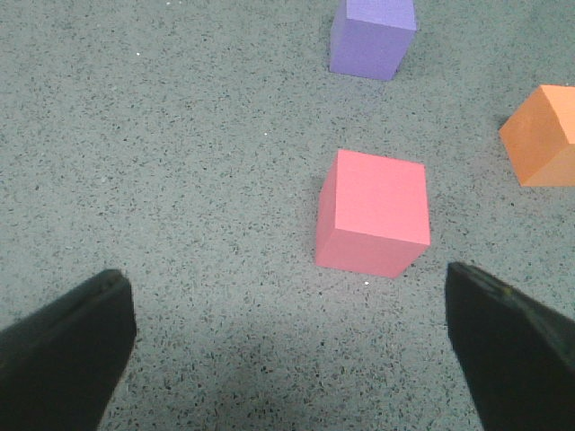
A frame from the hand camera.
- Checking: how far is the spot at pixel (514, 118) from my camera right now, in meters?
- That's 0.385 m.
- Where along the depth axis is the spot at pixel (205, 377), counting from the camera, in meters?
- Around 0.262 m.
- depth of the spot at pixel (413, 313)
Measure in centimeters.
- Approximately 30.3 cm.
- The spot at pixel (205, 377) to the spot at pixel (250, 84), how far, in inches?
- Straight line: 9.4 in.
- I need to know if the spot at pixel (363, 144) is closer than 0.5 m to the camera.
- Yes
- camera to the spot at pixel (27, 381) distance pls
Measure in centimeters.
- It's about 6.3 cm away.
